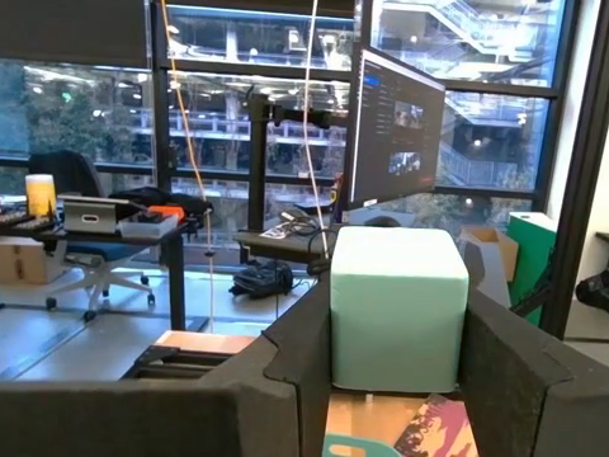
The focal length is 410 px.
Let's figure out how wide the light cyan block is. Report lengths in metres. Format: JSON

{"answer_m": 0.03}

